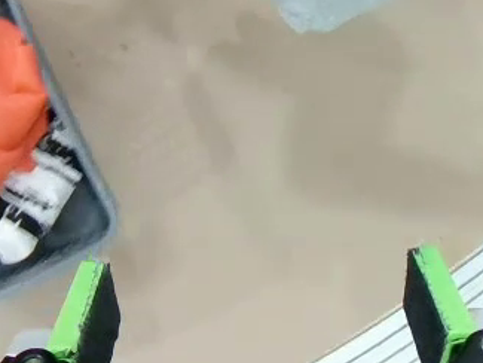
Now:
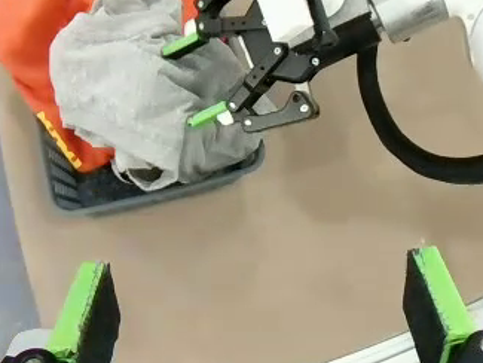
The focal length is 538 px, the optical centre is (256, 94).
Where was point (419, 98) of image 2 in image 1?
[317, 71]
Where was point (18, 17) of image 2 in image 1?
out of view
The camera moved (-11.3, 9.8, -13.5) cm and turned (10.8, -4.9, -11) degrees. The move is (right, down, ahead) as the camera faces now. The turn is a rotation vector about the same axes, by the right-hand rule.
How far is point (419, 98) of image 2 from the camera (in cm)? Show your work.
Same point in image 1: (317, 71)
Lens distortion: too large to triangulate
Estimated depth ~ 71.8 cm
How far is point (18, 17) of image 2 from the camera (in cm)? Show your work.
Same point in image 1: out of view, so can't triangulate
Estimated depth ~ 49.2 cm
